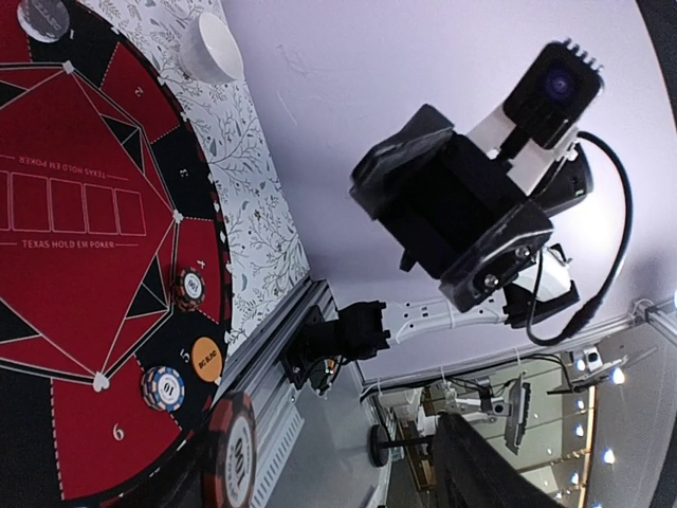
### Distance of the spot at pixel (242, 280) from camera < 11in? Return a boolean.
False

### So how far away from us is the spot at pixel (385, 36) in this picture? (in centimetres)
Roughly 65.2cm from the viewpoint.

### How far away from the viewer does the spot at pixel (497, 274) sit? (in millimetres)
It's roughly 167mm from the lens.

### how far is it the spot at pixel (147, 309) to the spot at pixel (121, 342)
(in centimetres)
Looks like 4.7cm.

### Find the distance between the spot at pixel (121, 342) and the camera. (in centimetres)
It's about 26.2cm away.

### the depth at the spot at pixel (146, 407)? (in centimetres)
Roughly 26.3cm from the viewpoint.

